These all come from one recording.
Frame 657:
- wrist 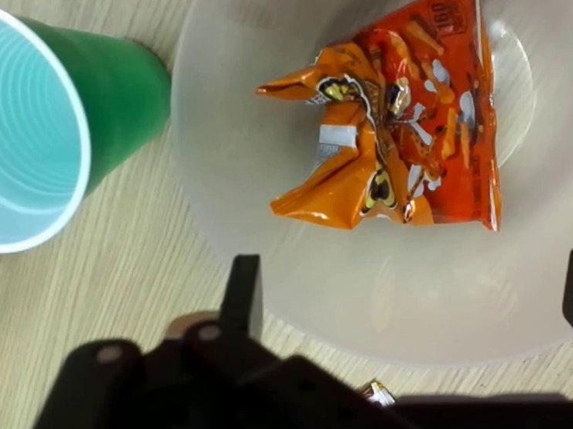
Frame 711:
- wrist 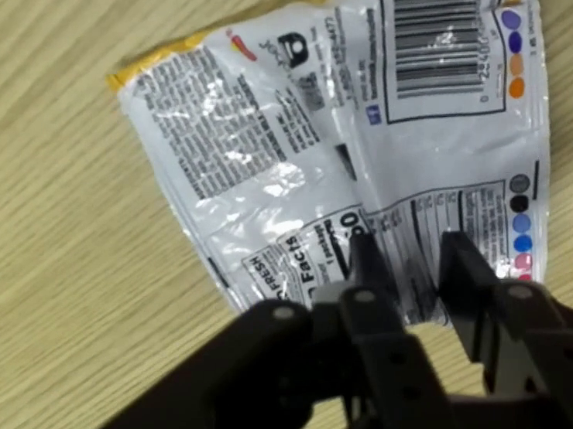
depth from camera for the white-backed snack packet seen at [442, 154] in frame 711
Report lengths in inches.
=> Around 6.8 inches.
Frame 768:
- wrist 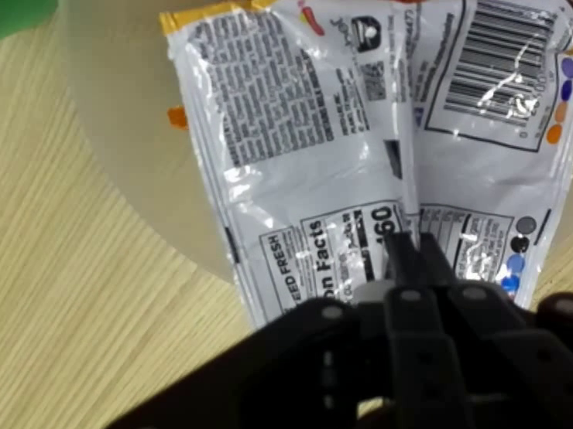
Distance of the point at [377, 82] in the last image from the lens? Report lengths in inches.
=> 6.3 inches, roughly.
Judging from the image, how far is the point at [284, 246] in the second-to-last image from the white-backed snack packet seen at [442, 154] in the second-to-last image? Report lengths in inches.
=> 2.3 inches
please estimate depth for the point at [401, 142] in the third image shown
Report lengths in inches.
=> 6.4 inches, roughly.
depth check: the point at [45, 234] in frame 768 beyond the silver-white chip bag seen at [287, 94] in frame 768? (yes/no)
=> yes
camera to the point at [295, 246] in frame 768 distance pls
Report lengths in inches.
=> Roughly 6.7 inches.
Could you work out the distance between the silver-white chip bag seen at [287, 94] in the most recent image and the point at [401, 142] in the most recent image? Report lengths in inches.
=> Estimated: 1.4 inches.
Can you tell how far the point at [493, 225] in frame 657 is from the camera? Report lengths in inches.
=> About 10.8 inches from the camera.
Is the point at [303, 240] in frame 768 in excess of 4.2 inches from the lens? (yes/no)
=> yes
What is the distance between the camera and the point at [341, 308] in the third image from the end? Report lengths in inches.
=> 10.1 inches from the camera.
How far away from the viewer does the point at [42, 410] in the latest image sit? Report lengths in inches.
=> Depth: 14.3 inches.
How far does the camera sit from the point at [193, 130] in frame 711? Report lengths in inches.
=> It's about 6.9 inches away.
